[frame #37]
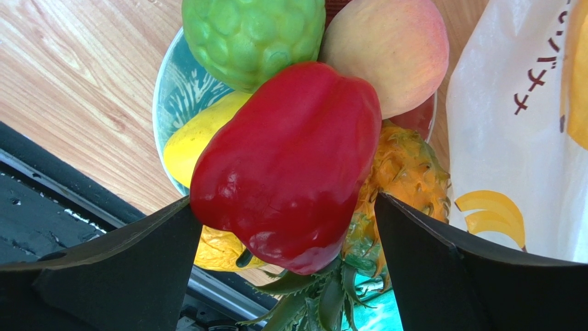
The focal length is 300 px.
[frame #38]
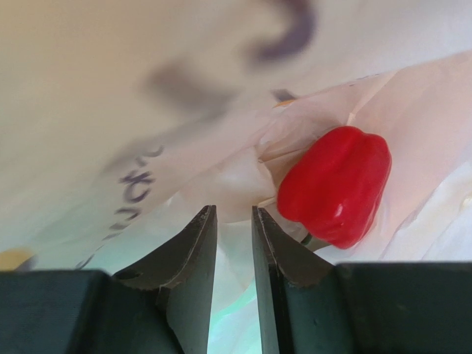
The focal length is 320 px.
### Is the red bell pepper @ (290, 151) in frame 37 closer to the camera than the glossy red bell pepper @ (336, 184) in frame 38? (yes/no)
yes

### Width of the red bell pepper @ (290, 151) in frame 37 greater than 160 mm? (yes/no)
no

